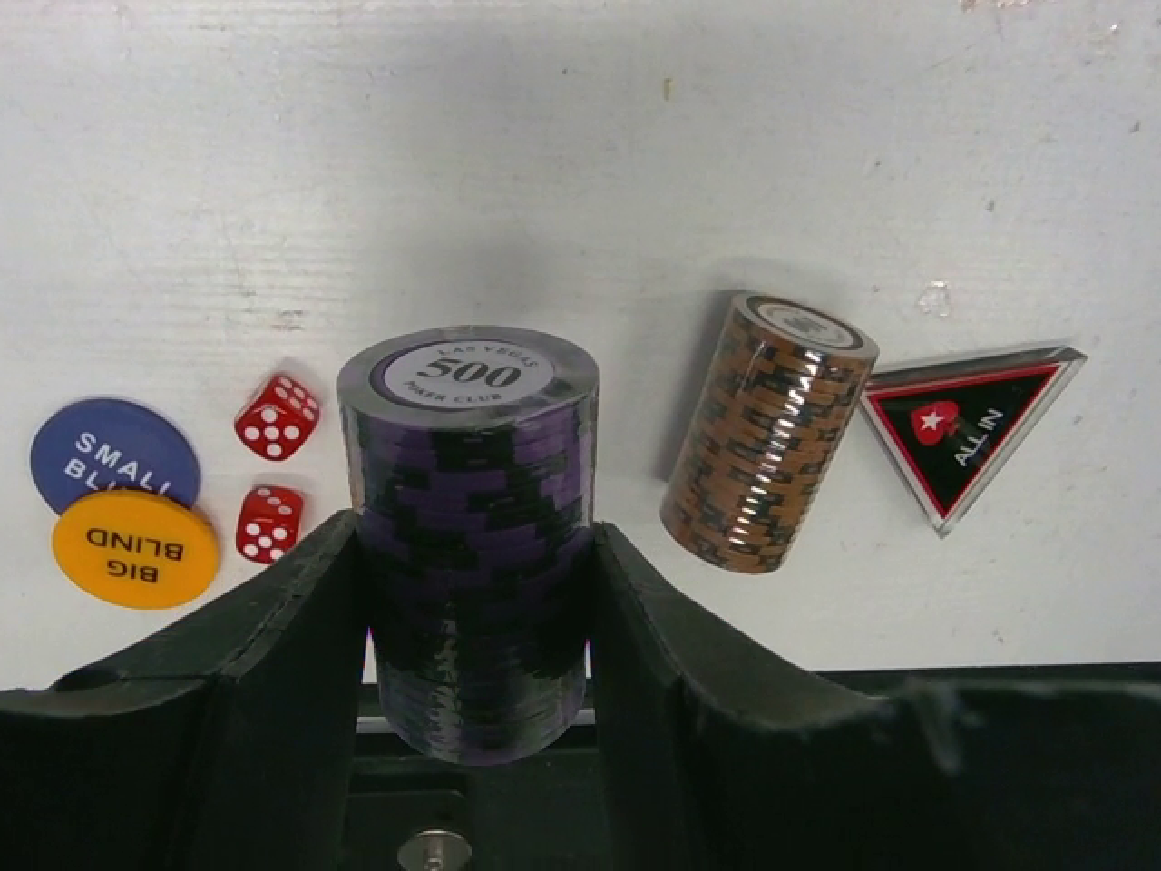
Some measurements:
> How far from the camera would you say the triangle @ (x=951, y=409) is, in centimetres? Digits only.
23.6
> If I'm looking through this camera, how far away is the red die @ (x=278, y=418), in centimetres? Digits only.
21.7
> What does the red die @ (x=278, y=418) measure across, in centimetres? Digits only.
2.3
